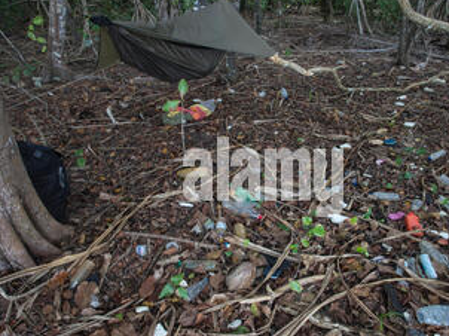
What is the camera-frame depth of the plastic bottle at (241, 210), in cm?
170.1
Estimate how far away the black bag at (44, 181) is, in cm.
160.4
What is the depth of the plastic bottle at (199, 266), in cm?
141.5
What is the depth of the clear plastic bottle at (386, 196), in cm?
181.2
